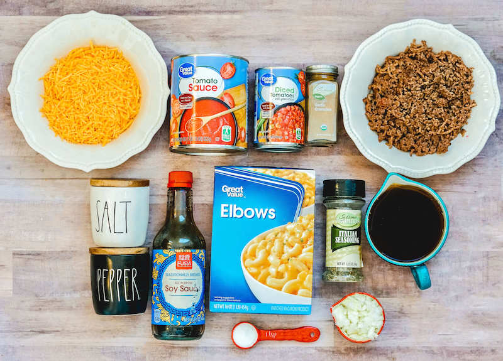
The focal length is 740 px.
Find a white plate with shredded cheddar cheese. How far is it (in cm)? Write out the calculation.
Location: (70, 110)
Edges: (21, 129), (158, 53)
Size in pixels = √((158 − 21)² + (129 − 53)²) = 157 px
True size ≈ 20.0 cm
Distance = focal length × true size / size in pixels = 740 × 20.0 / 157 = 94.3 cm
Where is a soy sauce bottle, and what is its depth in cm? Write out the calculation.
Location: (178, 267)
Edges: (178, 339), (180, 171)
Size in pixels = √((180 − 178)² + (339 − 171)²) = 168 px
True size ≈ 20.8 cm
Distance = focal length × true size / size in pixels = 740 × 20.8 / 168 = 91.6 cm
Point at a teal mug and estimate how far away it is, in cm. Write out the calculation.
Location: (420, 263)
Edges: (397, 174), (424, 288)
Size in pixels = √((424 − 397)² + (288 − 174)²) = 117 px
True size ≈ 14.7 cm
Distance = focal length × true size / size in pixels = 740 × 14.7 / 117 = 93.0 cm
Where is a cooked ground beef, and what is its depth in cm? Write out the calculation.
Location: (420, 99)
Edges: (386, 143), (455, 55)
Size in pixels = √((455 − 386)² + (143 − 55)²) = 112 px
True size ≈ 14.2 cm
Distance = focal length × true size / size in pixels = 740 × 14.2 / 112 = 93.8 cm
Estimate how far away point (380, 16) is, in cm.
97.9
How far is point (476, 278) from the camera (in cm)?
97.5
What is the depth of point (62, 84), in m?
0.932
